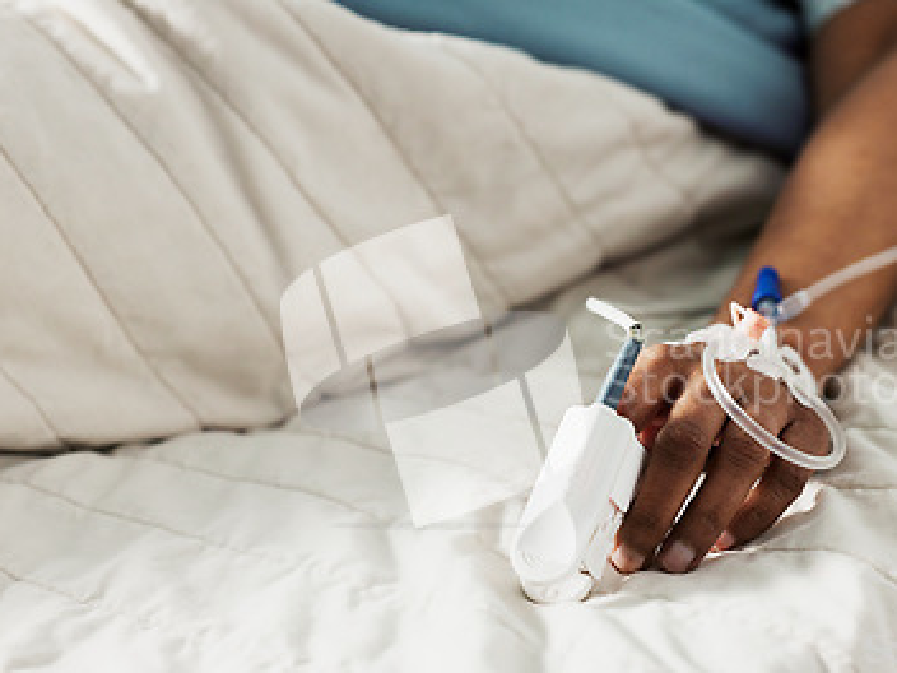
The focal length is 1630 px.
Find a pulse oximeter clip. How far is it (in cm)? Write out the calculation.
Location: (582, 485)
Opposite edges: (546, 600), (633, 319)
Size in the image = sqrt((633 - 546)^2 + (600 - 319)^2) = 294 px
Actual size ≈ 9.5 cm
Distance from the camera = focal length * actual size / size in the image = 1630 * 9.5 / 294 = 52.7 cm
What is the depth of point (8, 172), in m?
0.586
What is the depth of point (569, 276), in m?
0.704
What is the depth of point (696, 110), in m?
0.751
